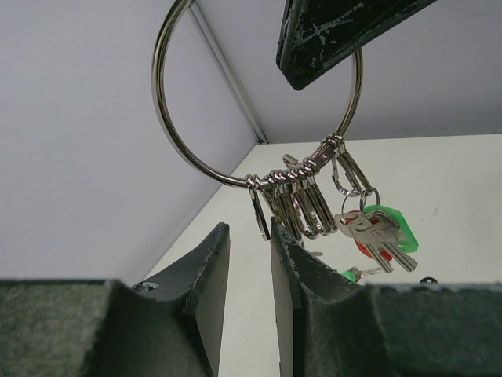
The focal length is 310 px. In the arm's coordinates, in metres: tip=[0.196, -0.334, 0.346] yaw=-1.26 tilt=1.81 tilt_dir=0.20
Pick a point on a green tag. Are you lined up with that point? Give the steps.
Green tag: pixel (406, 241)
Going straight down, the gripper lands: below the picture
Error right in the picture ≈ 0.070 m
Error up in the picture ≈ 0.015 m
Picture right, in the arm's axes = (cos(yaw), sin(yaw)) = (cos(-1.26), sin(-1.26)) = (0.306, -0.952)
Picture up, in the arm's axes = (-sin(yaw), cos(yaw)) = (0.952, 0.306)
Move = error right · picture right + error up · picture up = 0.070 · (0.306, -0.952) + 0.015 · (0.952, 0.306) = (0.036, -0.062) m
Target = tip + move = (0.196, -0.334) + (0.036, -0.062) = (0.232, -0.396) m
Distance to move = √(0.036² + (-0.062)²) = 0.072 m
Lined up (within 0.02 m)? 0.072 ≥ 0.02, so no
